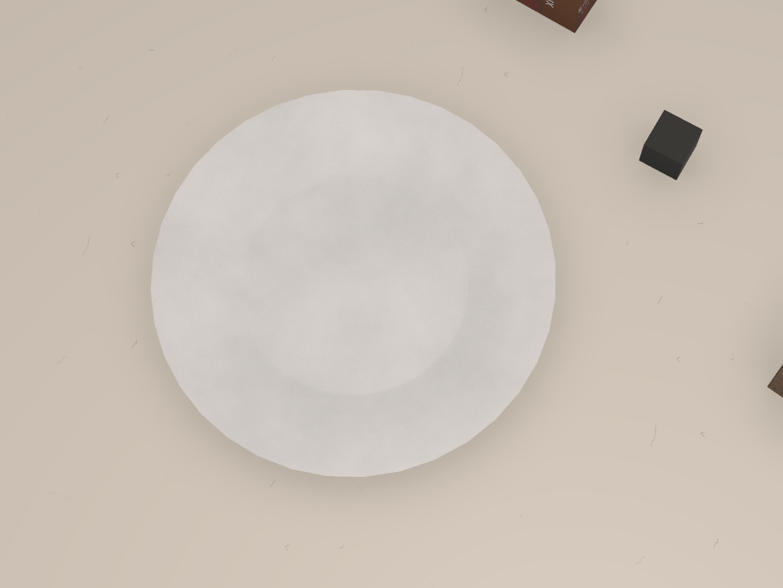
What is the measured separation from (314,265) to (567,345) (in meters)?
0.147

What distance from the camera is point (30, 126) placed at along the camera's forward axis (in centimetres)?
92.6

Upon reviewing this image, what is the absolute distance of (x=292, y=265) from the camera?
2.928 ft

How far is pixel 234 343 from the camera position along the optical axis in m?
0.876

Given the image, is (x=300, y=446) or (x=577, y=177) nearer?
(x=300, y=446)

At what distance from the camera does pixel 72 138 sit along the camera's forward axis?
924 millimetres

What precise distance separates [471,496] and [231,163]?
0.230 m

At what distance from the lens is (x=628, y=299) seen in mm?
885

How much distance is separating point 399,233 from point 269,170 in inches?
3.23

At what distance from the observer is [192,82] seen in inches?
36.67

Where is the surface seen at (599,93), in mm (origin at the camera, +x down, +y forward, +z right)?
(-116, 921, 120)

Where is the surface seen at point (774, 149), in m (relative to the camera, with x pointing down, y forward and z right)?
(-0.082, 0.908, 0.218)

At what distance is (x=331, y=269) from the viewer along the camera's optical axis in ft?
2.924

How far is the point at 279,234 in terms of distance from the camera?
2.946 ft

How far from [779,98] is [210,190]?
0.330 metres

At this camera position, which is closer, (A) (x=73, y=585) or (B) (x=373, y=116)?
(A) (x=73, y=585)

